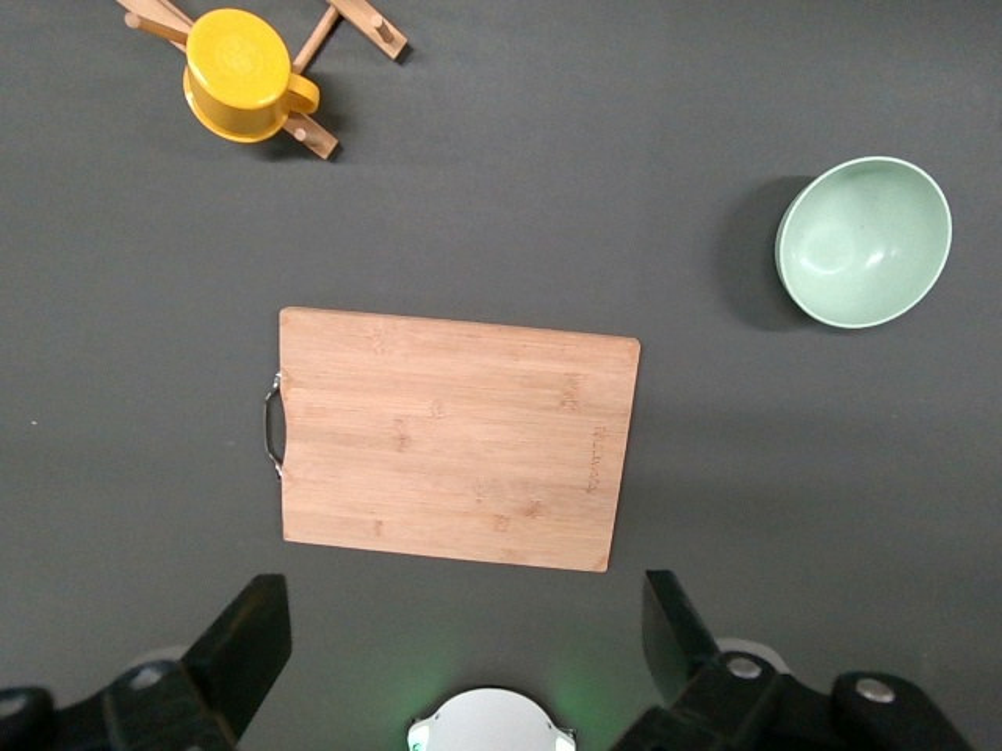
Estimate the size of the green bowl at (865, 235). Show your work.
Physical span ≈ 13.0 cm
Edges: (810, 186), (921, 297)
Apparent span = sqrt((921 - 810)^2 + (297 - 186)^2) = 157 px
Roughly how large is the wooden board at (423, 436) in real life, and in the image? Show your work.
Physical span ≈ 32.4 cm
Edges: (287, 423), (624, 456)
Apparent span = sqrt((624 - 287)^2 + (456 - 423)^2) = 339 px
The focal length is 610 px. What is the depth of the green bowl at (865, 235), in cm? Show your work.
Depth = focal length * physical span / apparent span = 610 * 13.0 / 157 = 50.5 cm
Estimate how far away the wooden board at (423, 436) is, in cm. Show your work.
Depth = focal length * physical span / apparent span = 610 * 32.4 / 339 = 58.3 cm
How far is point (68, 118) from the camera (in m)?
0.527
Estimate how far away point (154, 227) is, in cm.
54.8
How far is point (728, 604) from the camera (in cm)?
62.3
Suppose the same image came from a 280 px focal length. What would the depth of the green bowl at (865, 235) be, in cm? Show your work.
Depth = focal length * physical span / apparent span = 280 * 13.0 / 157 = 23.2 cm
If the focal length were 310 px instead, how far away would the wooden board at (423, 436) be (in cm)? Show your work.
Depth = focal length * physical span / apparent span = 310 * 32.4 / 339 = 29.6 cm
